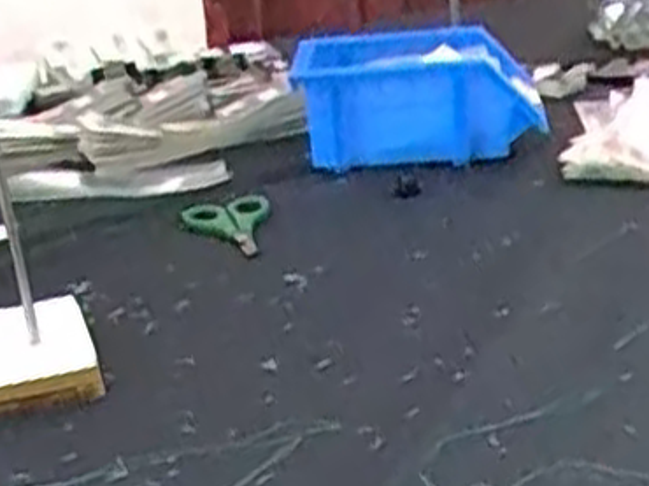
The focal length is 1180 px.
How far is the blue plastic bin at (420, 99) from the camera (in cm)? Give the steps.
Edge pixels: (305, 114), (540, 96)
True span ≈ 17.9 cm
Span in pixels = √((540 − 305)² + (114 − 96)²) = 236 px
Distance from the camera = focal length × true span / span in pixels = 1180 × 17.9 / 236 = 89.5 cm
